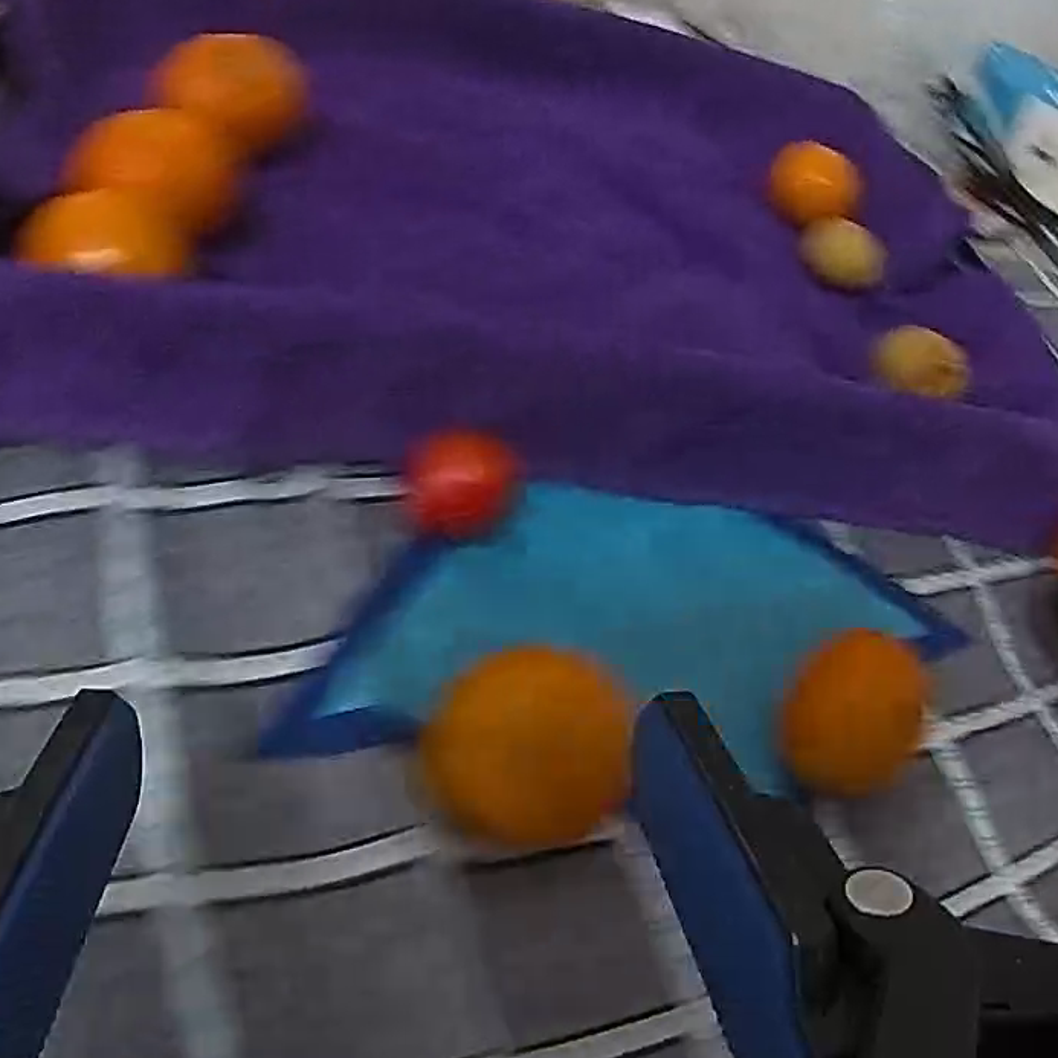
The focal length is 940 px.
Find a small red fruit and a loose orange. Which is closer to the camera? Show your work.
Small red fruit: pixel (464, 481), depth ≈ 17.8 cm
Loose orange: pixel (525, 744), depth ≈ 13.7 cm
Compare the depths: 13.7 < 17.8
Answer: loose orange
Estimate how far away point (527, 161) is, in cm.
28.9
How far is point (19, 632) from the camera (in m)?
0.155
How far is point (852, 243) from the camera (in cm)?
27.2
